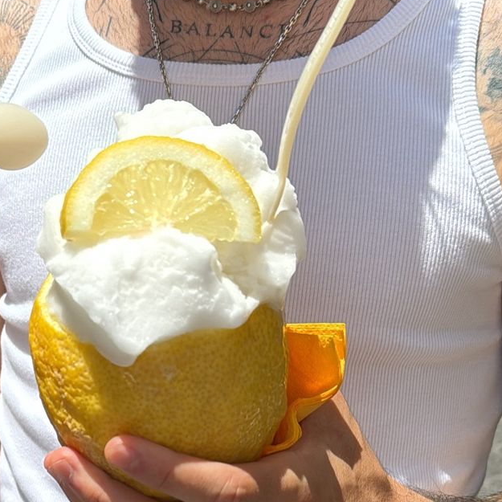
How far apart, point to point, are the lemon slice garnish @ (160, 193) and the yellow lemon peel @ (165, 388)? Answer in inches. 3.4 inches.
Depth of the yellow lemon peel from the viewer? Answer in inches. 28.4 inches.
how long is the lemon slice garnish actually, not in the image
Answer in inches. 3.2 inches.
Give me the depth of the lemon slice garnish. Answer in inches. 28.6 inches.
